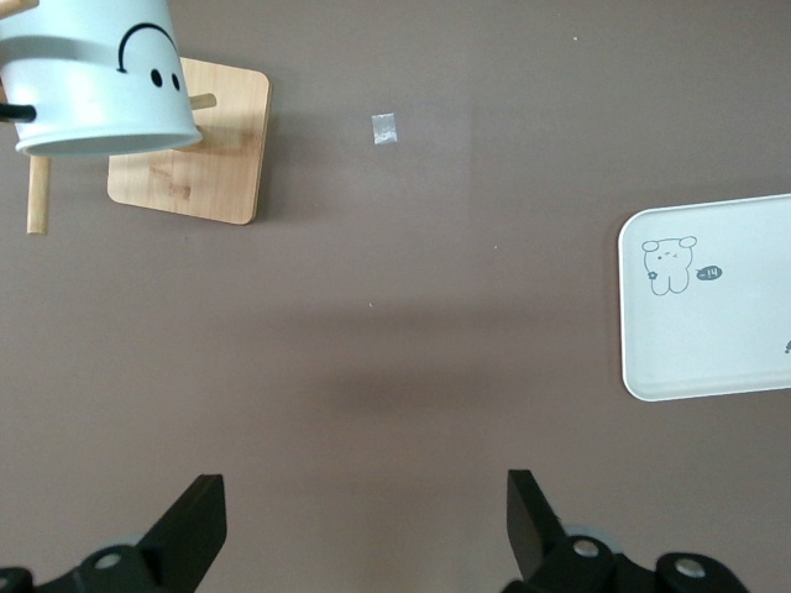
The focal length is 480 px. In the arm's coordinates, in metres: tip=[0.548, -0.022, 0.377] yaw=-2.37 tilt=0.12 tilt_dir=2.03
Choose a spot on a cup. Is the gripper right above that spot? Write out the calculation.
Cup: at (92, 74)
Spot straight below the gripper: (402, 289)
Gap right in the picture ≈ -0.144 m
Gap up in the picture ≈ 0.161 m
Picture right, in the arm's axes = (cos(yaw), sin(yaw)) = (cos(-2.37), sin(-2.37)) = (-0.717, -0.697)
Picture up, in the arm's axes = (-sin(yaw), cos(yaw)) = (0.697, -0.717)
Move = gap right × picture right + gap up × picture up = -0.144 × (-0.717, -0.697) + 0.161 × (0.697, -0.717) = (0.215, -0.015) m
Target = tip + move = (0.548, -0.022) + (0.215, -0.015) = (0.763, -0.037) m
Distance to move = √(0.215² + (-0.015)²) = 0.216 m
Lined up (within 0.02 m)? 0.216 ≥ 0.02, so no
